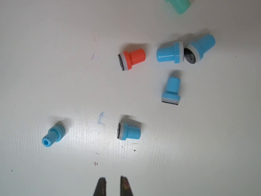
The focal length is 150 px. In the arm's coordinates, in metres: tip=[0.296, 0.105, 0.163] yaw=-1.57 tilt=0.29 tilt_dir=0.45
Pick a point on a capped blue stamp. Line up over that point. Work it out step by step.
Capped blue stamp: at (53, 136)
Going straight down, the gripper lands at: (125, 117)
Gap right in the picture ≈ -0.120 m
Gap up in the picture ≈ -0.028 m
Picture right, in the arm's axes = (cos(yaw), sin(yaw)) = (cos(-1.57), sin(-1.57)) = (0.001, -1.000)
Picture up, in the arm's axes = (-sin(yaw), cos(yaw)) = (1.000, 0.001)
Move = gap right × picture right + gap up × picture up = -0.120 × (0.001, -1.000) + (-0.028) × (1.000, 0.001) = (-0.028, 0.120) m
New position = tip + move = (0.296, 0.105) + (-0.028, 0.120) = (0.268, 0.225) m
Length of the move = √((-0.028)² + 0.120²) = 0.123 m
Lined up already (within 0.02 m)? 0.123 ≥ 0.02, so no
